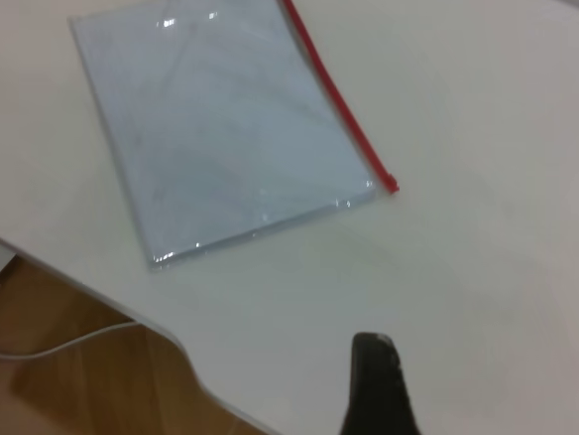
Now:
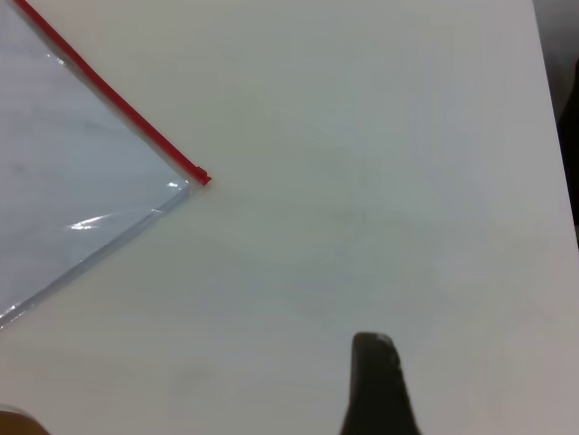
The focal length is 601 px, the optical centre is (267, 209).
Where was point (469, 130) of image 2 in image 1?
out of view
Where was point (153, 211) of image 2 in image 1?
[337, 202]
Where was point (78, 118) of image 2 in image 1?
[295, 98]
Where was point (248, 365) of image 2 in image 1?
hidden
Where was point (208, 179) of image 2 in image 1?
[396, 188]
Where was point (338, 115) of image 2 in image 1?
[548, 166]
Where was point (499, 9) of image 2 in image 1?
out of view
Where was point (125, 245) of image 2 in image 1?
[303, 225]
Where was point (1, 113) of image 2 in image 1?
[231, 75]
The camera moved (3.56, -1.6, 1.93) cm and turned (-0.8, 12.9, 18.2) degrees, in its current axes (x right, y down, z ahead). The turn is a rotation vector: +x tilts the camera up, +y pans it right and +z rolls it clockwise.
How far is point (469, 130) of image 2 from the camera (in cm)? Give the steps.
Same point in image 1: out of view, so can't triangulate
Depth by eye ≈ 61.1 cm
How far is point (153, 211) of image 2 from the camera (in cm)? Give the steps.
Same point in image 1: (337, 202)
Lens distortion: small
Corrected for the turn = (337, 202) rotated by (0.8, -12.9, -18.2) degrees = (196, 194)
Parallax in x = 196 − 153 = 43 px
Pixels from centre = 196 − 267 = -71 px
Depth = (focal length × move right − pixels from centre × move ahead) ÷ parallax = (601 × 3.56 − (-71) × 1.93) ÷ 43 = (2139.56 − (-137.03)) ÷ 43 = 2276.59 ÷ 43 = 52.9 cm
